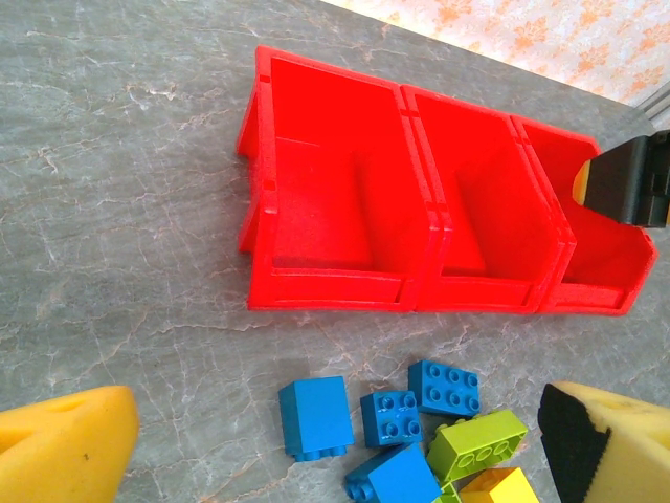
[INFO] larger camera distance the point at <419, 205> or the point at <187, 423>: the point at <419, 205>
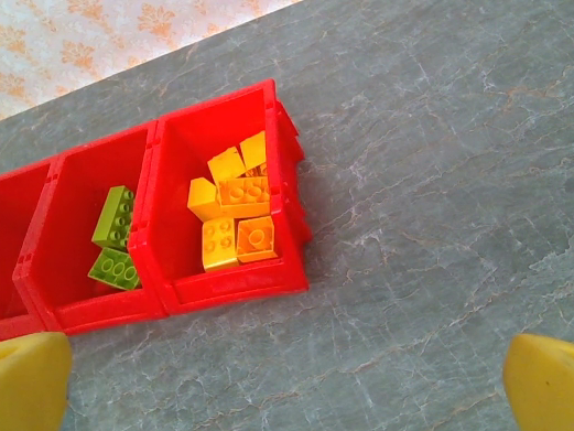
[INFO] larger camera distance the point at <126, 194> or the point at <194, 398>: the point at <126, 194>
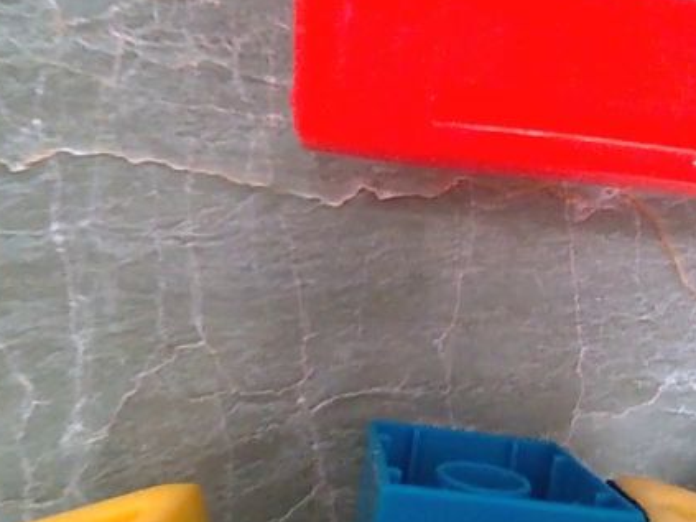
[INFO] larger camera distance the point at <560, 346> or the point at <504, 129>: the point at <560, 346>
